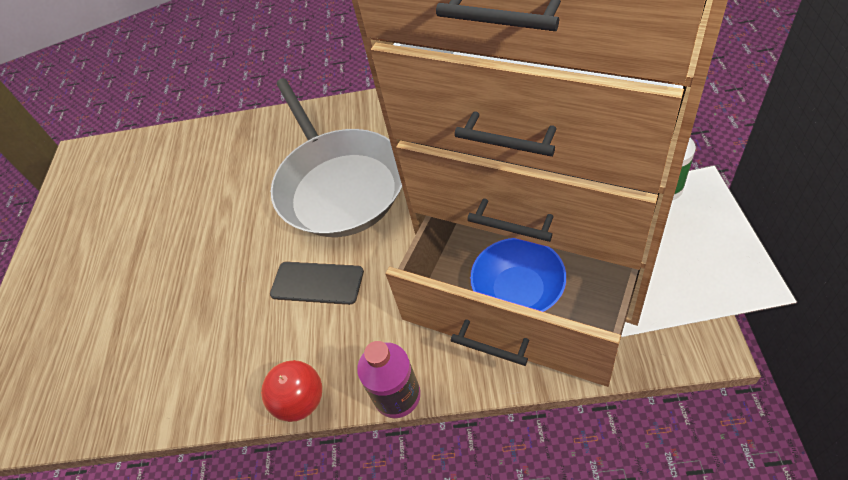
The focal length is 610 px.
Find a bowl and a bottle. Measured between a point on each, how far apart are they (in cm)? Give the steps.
Bowl: pixel (520, 273), depth ≈ 91.6 cm
Bottle: pixel (389, 379), depth ≈ 75.2 cm
Offset in the image plane ≈ 22.4 cm
Depth offset = 91.6 - 75.2 = 16.4 cm
Distance = sqrt(offset in the image plane^2 + depth offset^2) = sqrt(22.4^2 + 16.4^2) = 27.8 cm
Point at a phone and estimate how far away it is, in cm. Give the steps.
Position in the image: (317, 283)
Edge pixels: (275, 279), (359, 285)
Span in the image = sqrt((359 - 275)^2 + (285 - 279)^2) = 84 px
True span ≈ 14.2 cm
Depth = focal length * true span / span in the image = 610 * 14.2 / 84 = 103.1 cm
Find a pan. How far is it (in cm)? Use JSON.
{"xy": [334, 178], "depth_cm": 111.3}
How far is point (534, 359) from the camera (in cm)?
82.5
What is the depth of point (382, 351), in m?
0.742
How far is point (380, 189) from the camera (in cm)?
108.0
